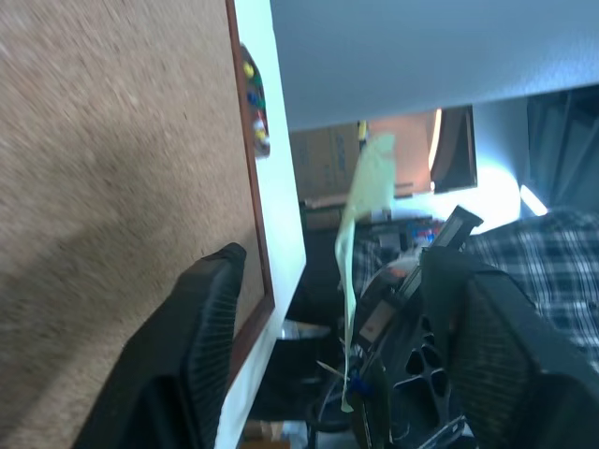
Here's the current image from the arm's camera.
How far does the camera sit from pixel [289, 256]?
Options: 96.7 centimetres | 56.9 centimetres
56.9 centimetres
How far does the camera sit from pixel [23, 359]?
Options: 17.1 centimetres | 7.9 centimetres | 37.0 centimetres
7.9 centimetres
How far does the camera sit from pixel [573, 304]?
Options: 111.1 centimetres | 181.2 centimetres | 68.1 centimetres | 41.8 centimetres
68.1 centimetres
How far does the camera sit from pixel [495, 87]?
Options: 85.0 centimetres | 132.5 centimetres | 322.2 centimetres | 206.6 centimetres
85.0 centimetres
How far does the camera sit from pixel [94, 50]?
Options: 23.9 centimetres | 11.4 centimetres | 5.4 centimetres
11.4 centimetres
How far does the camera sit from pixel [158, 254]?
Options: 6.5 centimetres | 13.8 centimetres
13.8 centimetres
